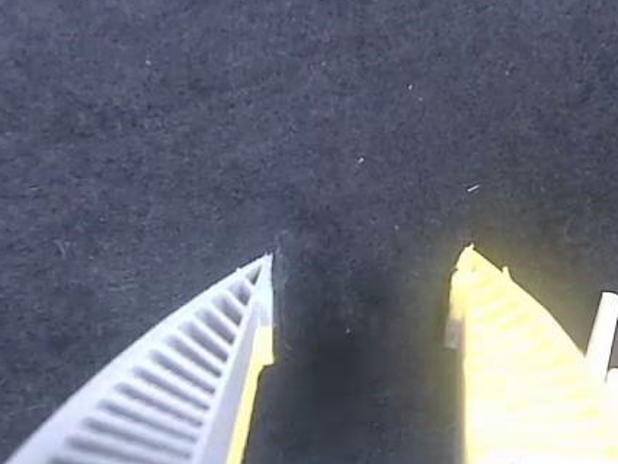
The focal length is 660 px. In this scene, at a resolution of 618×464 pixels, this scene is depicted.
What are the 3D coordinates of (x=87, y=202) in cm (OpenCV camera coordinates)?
(-4.5, -0.6, 13.8)

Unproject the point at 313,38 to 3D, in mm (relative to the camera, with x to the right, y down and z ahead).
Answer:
(1, -38, 129)

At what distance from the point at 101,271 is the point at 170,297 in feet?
0.050

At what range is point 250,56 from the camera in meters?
0.130

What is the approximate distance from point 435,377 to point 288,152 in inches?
2.49

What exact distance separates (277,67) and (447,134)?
3.8cm

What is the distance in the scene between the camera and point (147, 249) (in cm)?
14.2

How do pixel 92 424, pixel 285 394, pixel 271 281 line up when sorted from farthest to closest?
pixel 285 394 > pixel 271 281 > pixel 92 424

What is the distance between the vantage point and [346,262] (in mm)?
145

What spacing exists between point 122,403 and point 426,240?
0.249ft

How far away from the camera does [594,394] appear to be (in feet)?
0.297

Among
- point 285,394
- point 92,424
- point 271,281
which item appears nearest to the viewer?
point 92,424

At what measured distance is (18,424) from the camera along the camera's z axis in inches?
6.09

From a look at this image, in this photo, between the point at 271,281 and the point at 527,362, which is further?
the point at 271,281

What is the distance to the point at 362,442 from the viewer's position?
160mm

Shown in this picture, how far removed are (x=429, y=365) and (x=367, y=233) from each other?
36 millimetres

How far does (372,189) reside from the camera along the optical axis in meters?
0.140

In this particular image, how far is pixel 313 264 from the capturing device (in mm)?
145

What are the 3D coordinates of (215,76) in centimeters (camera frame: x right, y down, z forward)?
(-1.9, -3.1, 13.1)

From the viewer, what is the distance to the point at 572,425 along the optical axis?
85 millimetres

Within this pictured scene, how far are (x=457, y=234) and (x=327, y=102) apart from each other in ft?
0.134

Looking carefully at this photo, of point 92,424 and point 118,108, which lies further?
point 118,108

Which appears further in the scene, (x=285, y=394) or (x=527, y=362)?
(x=285, y=394)
